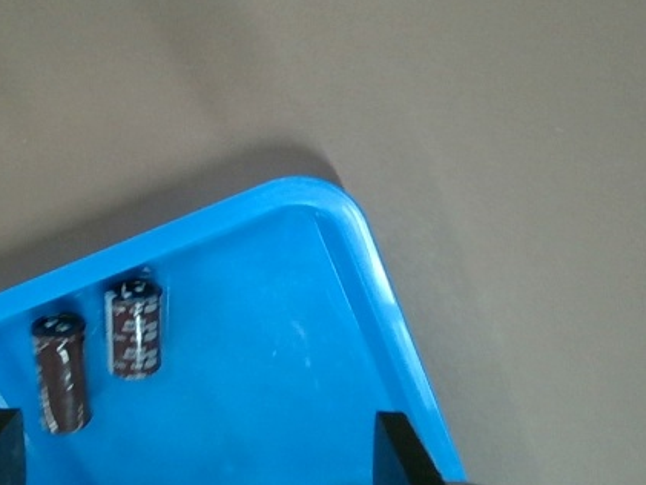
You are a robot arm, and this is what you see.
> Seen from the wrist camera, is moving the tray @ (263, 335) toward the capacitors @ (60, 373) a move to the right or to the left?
left
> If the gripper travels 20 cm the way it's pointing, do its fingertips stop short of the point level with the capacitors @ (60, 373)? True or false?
false
